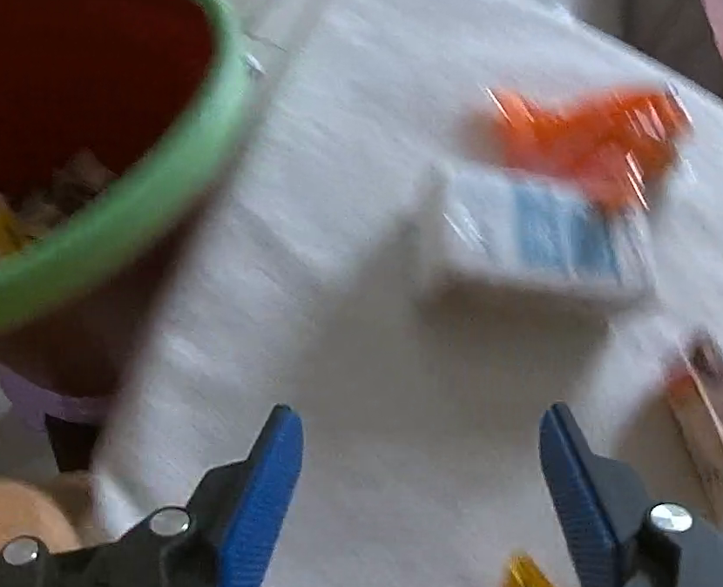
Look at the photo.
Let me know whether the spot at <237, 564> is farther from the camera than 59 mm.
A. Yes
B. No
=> A. Yes
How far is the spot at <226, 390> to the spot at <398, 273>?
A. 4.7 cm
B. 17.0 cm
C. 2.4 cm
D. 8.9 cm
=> D. 8.9 cm
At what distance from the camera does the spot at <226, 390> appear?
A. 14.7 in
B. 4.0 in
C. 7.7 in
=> C. 7.7 in
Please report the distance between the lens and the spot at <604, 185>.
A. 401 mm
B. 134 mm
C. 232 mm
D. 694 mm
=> C. 232 mm
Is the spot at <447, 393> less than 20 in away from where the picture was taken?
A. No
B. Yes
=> B. Yes
